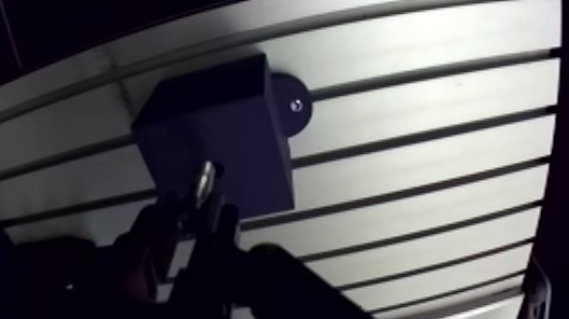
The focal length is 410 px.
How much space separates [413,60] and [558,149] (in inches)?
59.47

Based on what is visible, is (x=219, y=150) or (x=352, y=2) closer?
(x=219, y=150)

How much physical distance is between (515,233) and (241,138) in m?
0.305

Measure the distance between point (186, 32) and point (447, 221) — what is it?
267mm

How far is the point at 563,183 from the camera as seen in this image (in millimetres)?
1490

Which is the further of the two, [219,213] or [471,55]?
[471,55]

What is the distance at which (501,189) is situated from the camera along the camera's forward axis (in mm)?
331

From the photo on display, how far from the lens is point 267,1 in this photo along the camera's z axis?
0.245m

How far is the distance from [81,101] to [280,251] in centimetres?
21.7

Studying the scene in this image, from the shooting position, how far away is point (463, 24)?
25.5 cm

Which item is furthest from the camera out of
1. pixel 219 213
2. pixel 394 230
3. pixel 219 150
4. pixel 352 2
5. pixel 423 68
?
pixel 394 230

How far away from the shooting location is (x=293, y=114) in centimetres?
27.1

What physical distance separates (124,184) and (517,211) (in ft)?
1.168

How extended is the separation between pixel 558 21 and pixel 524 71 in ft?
0.167

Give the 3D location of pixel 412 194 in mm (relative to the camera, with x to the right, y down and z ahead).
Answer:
(107, 29, 331)

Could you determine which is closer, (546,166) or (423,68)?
(423,68)

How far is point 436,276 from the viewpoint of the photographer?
15.15 inches

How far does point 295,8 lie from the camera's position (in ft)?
0.814

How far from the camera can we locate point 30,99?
0.276m

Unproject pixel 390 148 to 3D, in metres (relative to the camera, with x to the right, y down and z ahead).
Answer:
(0.081, -0.009, 0.306)

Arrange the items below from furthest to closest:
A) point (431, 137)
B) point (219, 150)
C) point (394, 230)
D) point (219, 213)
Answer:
1. point (394, 230)
2. point (431, 137)
3. point (219, 150)
4. point (219, 213)

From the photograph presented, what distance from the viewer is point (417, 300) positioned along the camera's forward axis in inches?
16.14

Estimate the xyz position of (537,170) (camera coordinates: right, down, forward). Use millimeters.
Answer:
(230, 9, 323)
